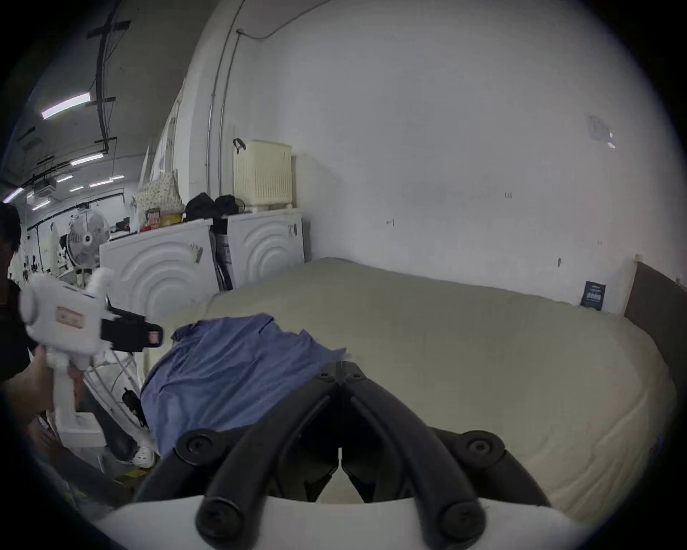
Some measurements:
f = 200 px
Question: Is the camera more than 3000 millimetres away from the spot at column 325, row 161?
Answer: no

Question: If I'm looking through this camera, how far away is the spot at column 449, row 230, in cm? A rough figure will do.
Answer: Approximately 95 centimetres.

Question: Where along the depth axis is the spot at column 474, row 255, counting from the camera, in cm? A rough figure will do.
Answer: 90 centimetres.

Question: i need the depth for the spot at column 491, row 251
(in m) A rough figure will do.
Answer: Somewhere near 0.85 metres.

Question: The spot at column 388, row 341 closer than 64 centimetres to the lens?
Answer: yes

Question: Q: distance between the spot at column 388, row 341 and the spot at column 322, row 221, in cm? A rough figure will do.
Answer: About 110 centimetres apart.

